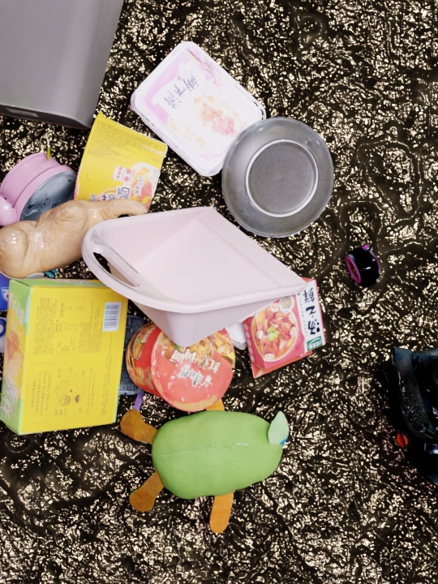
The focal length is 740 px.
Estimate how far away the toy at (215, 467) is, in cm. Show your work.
Opposite edges: (119, 427), (289, 428)
True size ~ 25.1 cm
Size in the image = sqrt((289 - 119)**2 + (428 - 427)**2) = 170 px
Distance = focal length * true size / size in the image = 740 * 25.1 / 170 = 109.3 cm
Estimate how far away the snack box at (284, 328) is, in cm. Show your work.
Opposite edges: (246, 341), (321, 308)
True size ~ 12.0 cm
Size in the image = sqrt((321 - 246)**2 + (341 - 308)**2) = 82 px
Distance = focal length * true size / size in the image = 740 * 12.0 / 82 = 108.3 cm
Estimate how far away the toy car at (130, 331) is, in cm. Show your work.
Opposite edges: (134, 315), (130, 395)
True size ~ 12.1 cm
Size in the image = sqrt((134 - 130)**2 + (395 - 315)**2) = 80 px
Distance = focal length * true size / size in the image = 740 * 12.1 / 80 = 111.9 cm
